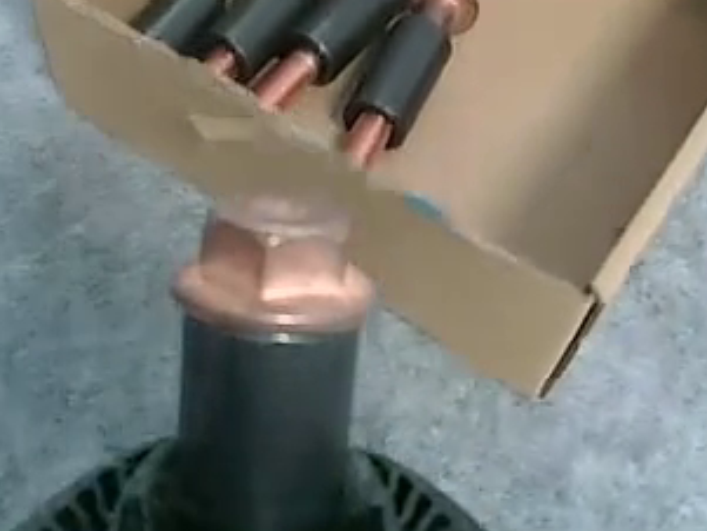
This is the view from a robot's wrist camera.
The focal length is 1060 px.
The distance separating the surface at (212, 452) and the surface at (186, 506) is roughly 0.8 centimeters.
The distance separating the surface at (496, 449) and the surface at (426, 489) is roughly 13.5 centimeters.
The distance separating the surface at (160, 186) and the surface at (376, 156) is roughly 5.8 centimeters.
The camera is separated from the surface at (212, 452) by 10.7 centimeters.
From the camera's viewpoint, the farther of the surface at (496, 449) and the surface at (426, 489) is the surface at (496, 449).
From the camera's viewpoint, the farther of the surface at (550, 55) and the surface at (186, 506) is the surface at (550, 55).
